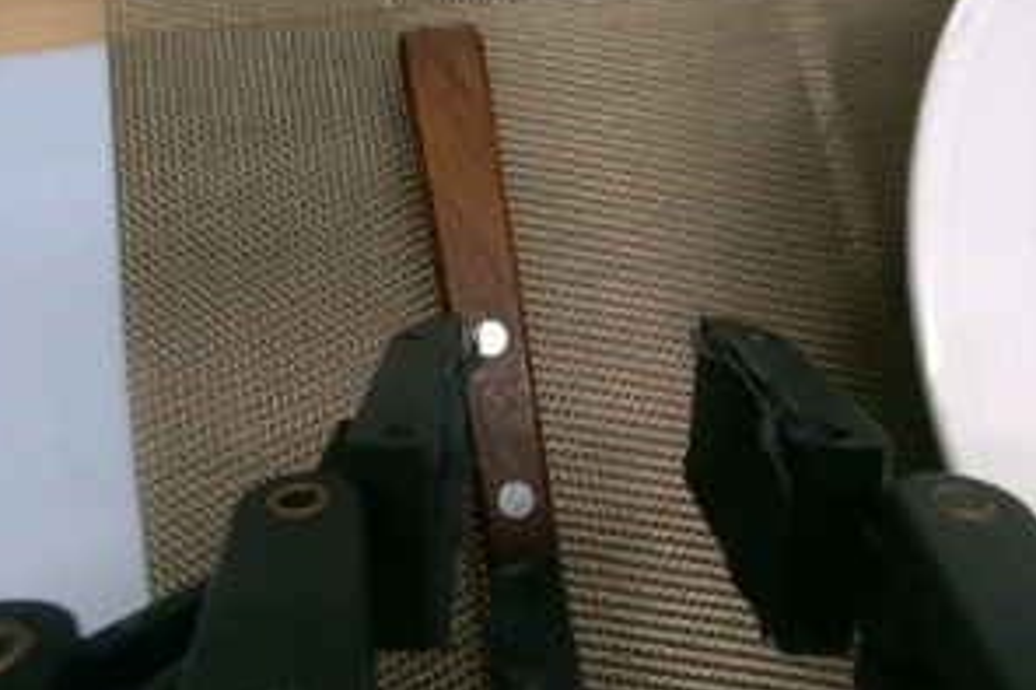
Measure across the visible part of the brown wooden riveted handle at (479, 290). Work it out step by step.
Actual span ≈ 9.8 cm
Edge pixels: (438, 30), (523, 559)
Apparent span = √((523 - 438)² + (559 - 30)²) = 536 px
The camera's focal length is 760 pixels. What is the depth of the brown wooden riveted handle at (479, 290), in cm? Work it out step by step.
Depth = focal length · actual span / apparent span = 760 · 9.8 / 536 = 13.9 cm
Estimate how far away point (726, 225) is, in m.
0.15
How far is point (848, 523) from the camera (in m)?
0.08
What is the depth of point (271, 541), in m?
0.07
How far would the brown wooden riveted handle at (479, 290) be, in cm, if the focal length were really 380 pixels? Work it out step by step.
Depth = focal length · actual span / apparent span = 380 · 9.8 / 536 = 6.9 cm
